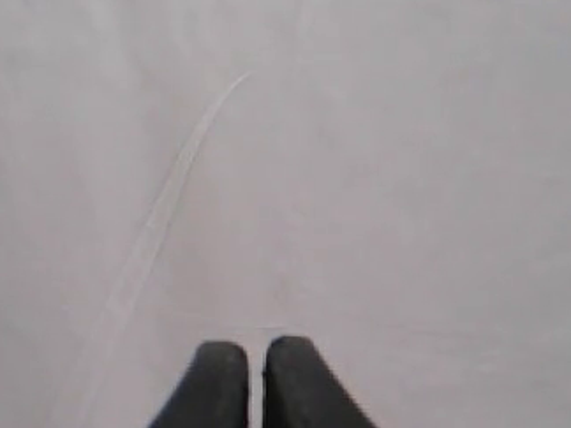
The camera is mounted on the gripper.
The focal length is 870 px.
Prompt: The white cloth @ (372, 74) from point (467, 210), distance?
1. 134 millimetres
2. 62 millimetres
3. 613 millimetres
4. 286 millimetres
Response: 1

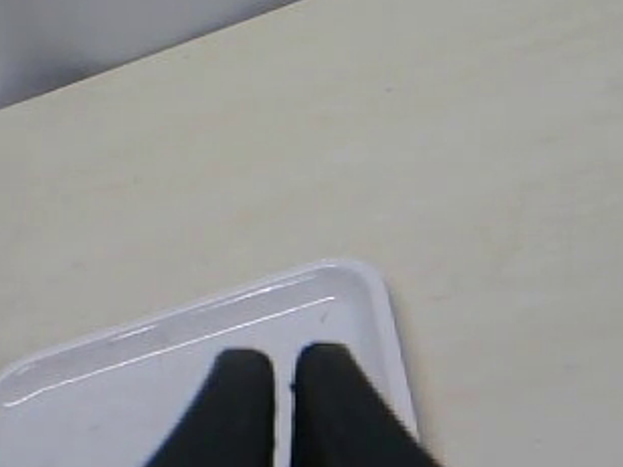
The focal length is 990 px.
Prompt: The tray @ (136, 344) from point (468, 459), distance?
1. 300 millimetres
2. 169 millimetres
Response: 2

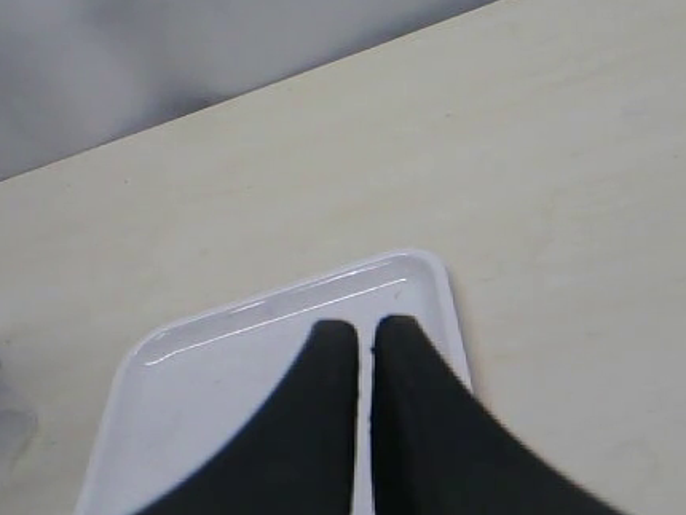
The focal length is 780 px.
Prompt: The tray @ (232, 369) from point (335, 351), distance?
1. 851 millimetres
2. 537 millimetres
3. 339 millimetres
4. 213 millimetres
Response: 3

